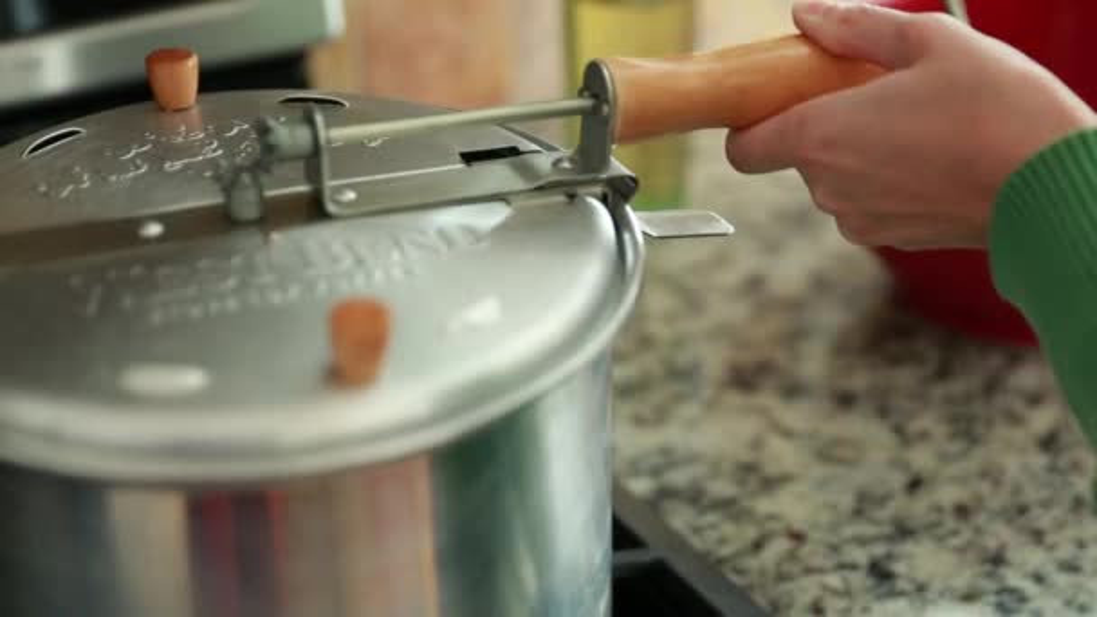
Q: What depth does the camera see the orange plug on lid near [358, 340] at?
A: about 0.657 meters
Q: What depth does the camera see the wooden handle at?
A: about 0.792 meters
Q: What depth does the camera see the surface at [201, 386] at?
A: about 0.667 meters
